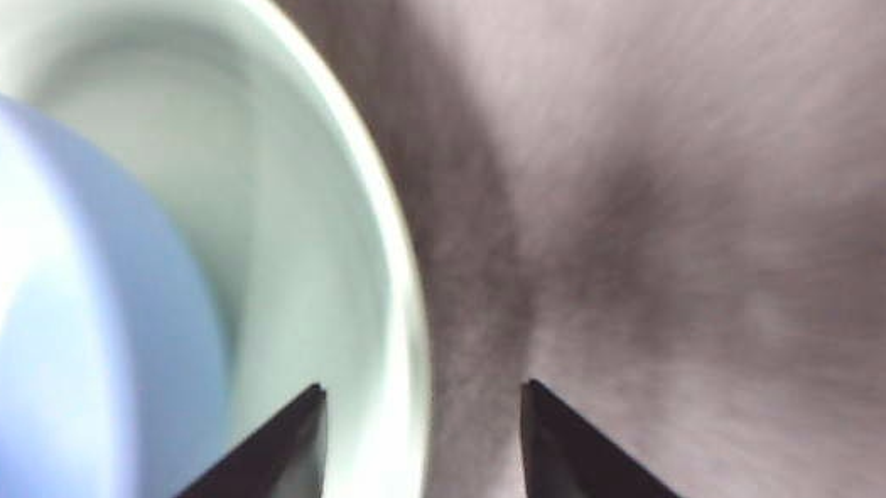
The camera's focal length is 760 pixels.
**Question:** Say how far the tool tip is from the bowl near 48,355. I need it in centimeters. Just the number.
**Answer:** 11.6

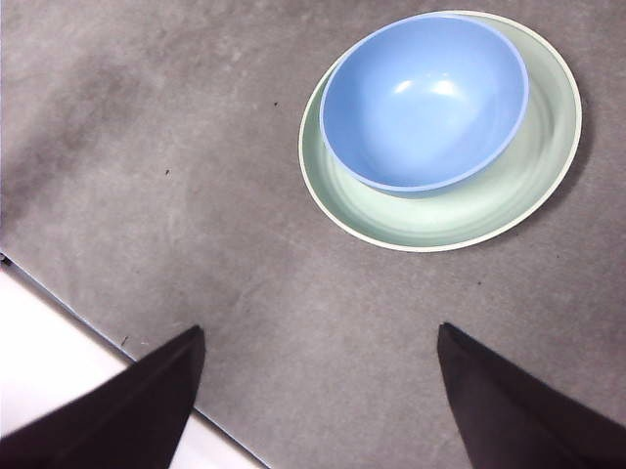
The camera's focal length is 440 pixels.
**Question:** Say how far the tool tip is from the green plate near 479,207. I need it in centimeters. Just the number.
**Answer:** 23.1

